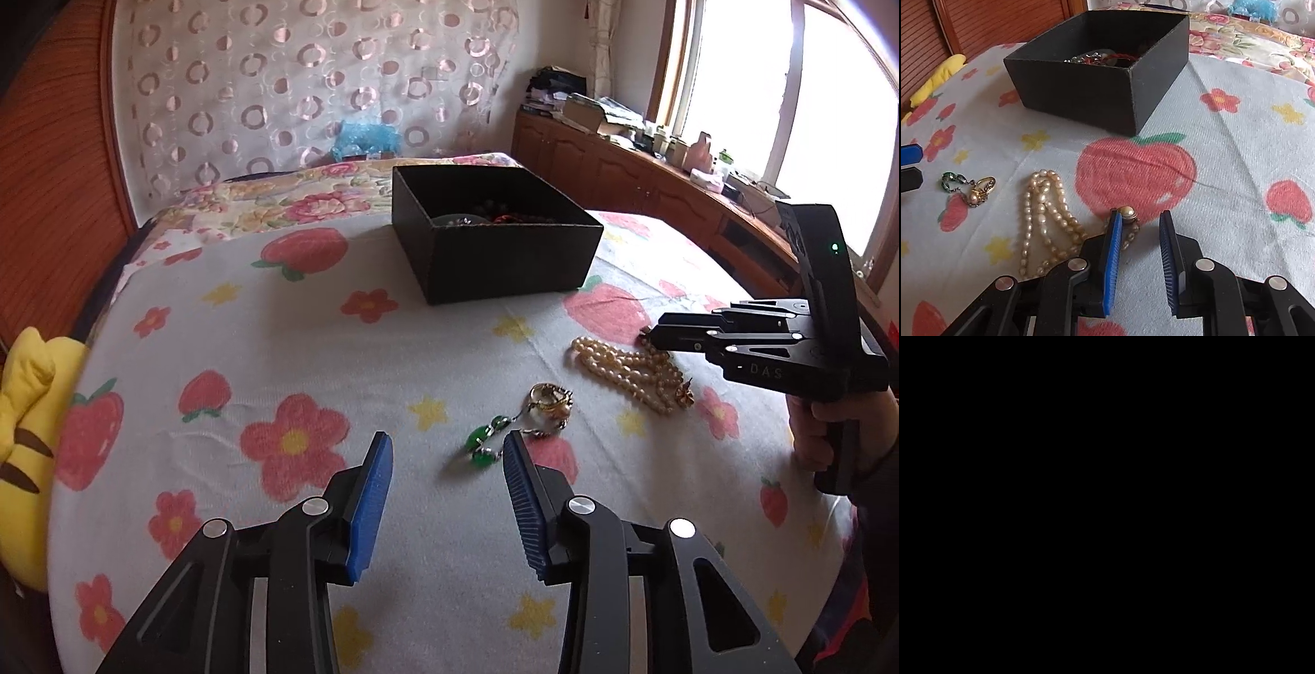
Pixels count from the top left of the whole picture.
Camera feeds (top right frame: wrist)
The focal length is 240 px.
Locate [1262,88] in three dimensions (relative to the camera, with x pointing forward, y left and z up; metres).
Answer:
(0.186, -0.148, 0.077)

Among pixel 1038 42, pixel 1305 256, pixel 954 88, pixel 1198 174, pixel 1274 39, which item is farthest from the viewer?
pixel 1274 39

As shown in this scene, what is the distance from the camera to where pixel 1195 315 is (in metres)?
0.065

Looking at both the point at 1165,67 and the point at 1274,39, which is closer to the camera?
the point at 1165,67

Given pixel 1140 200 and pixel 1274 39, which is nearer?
pixel 1140 200

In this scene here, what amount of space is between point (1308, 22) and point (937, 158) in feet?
7.064

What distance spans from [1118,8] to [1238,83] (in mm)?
1265

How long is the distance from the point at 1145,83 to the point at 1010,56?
0.414 ft

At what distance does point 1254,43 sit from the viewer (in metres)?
0.796

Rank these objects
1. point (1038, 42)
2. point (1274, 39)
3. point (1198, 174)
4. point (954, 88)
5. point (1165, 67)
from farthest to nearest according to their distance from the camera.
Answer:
1. point (1274, 39)
2. point (954, 88)
3. point (1038, 42)
4. point (1165, 67)
5. point (1198, 174)

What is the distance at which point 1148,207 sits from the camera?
0.447ft

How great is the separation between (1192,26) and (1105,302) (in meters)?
1.219

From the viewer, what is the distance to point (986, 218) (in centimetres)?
15.2

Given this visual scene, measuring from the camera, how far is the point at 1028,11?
930mm

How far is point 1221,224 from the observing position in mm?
120

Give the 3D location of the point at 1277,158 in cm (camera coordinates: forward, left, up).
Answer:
(13.7, -11.8, 0.6)

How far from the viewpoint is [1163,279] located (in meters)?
0.109

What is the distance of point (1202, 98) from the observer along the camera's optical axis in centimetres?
18.8

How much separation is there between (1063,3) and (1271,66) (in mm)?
1107

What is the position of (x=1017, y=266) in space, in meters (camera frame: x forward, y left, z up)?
(0.127, 0.055, -0.058)

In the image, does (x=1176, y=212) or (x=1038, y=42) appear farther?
(x=1038, y=42)

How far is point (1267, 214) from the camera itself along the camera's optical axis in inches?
4.57

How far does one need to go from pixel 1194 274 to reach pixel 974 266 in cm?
13.4
